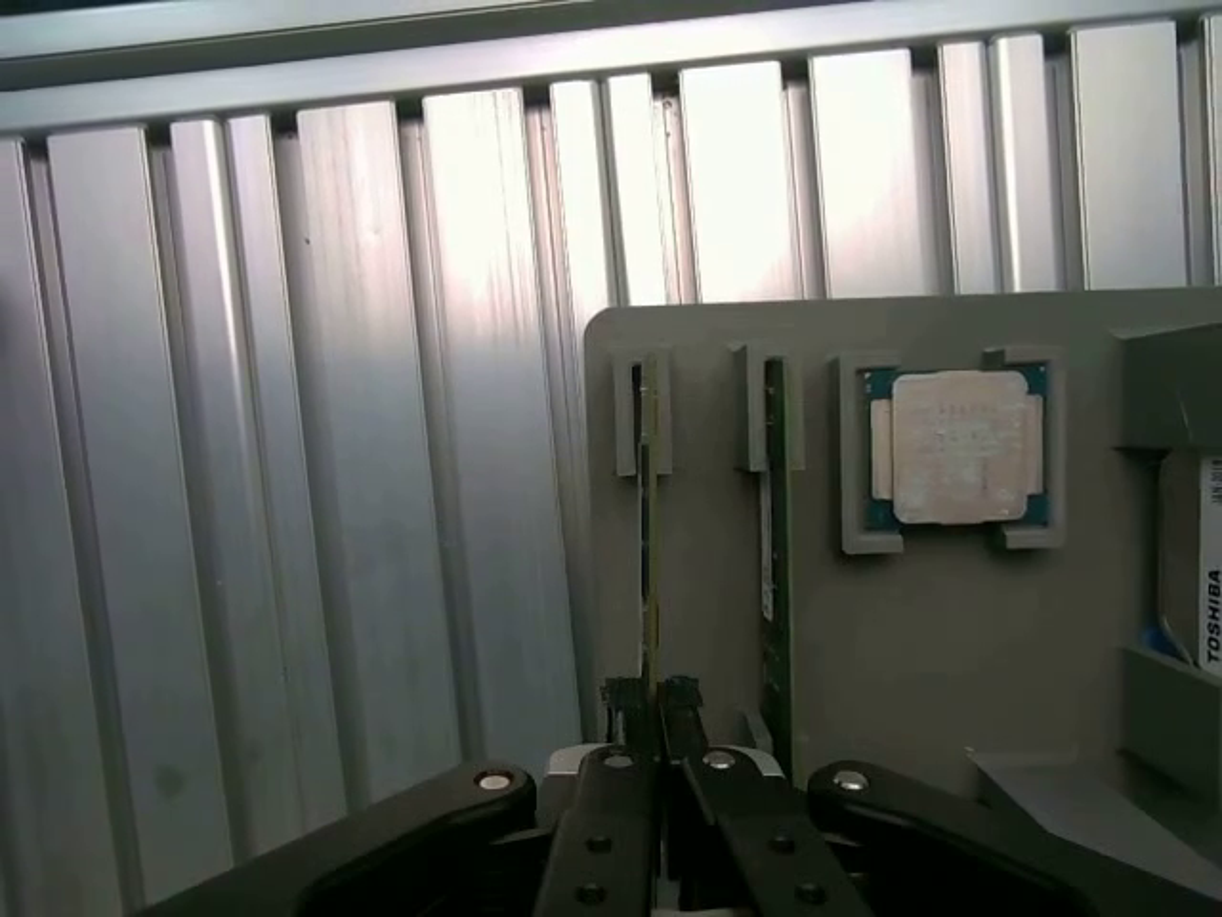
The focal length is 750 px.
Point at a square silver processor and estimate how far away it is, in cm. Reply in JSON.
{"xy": [965, 430], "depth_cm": 21.0}
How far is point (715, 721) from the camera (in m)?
0.228
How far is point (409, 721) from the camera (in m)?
0.242
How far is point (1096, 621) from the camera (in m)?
0.226
